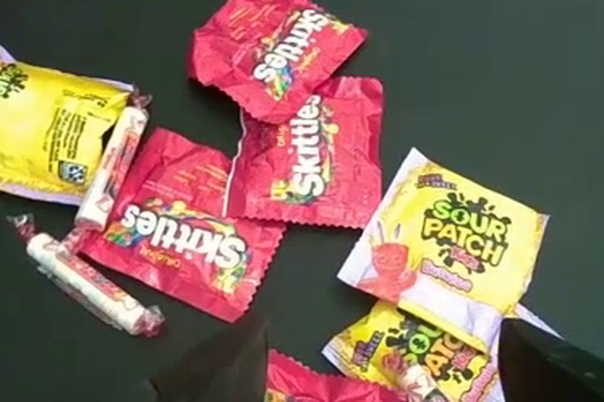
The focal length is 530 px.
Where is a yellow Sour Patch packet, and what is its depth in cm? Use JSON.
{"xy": [442, 256], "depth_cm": 23.0}
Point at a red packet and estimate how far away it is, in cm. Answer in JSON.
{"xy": [274, 42], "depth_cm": 26.9}
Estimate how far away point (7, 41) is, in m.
0.271
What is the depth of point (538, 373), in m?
0.087
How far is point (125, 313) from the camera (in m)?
0.220
